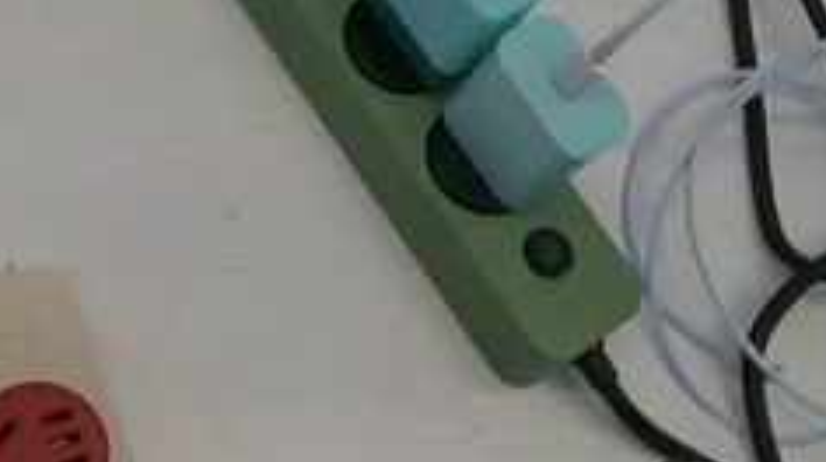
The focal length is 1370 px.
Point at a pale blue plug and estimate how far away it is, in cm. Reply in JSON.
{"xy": [526, 134], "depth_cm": 38.3}
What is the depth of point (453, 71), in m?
0.403
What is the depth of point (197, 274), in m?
0.408
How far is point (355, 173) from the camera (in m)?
0.435
